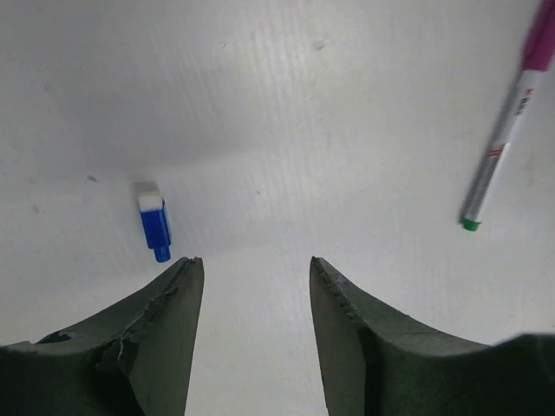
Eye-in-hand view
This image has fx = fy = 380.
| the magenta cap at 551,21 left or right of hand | Right |
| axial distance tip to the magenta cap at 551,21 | 120 millimeters |
